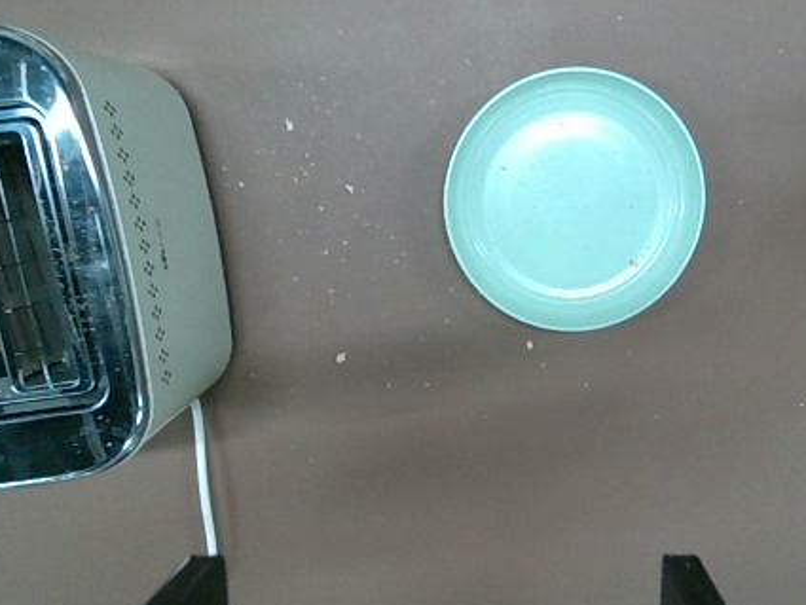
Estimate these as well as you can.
**Question:** Suppose the picture is shown in a mirror. Does the toaster then appear on the left?
**Answer:** no

**Question:** Which thirds line could the toaster reach without crossing the centre of the frame: left or right?
**Answer:** left

